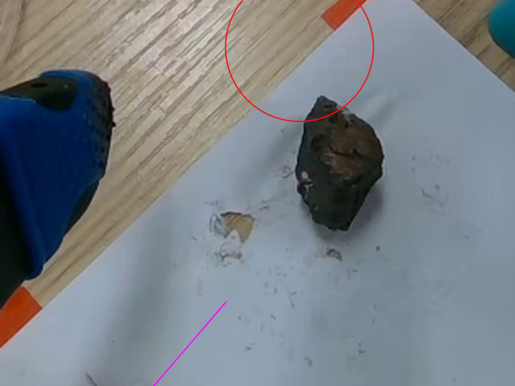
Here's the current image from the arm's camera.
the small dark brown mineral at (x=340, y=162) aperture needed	0.018 m
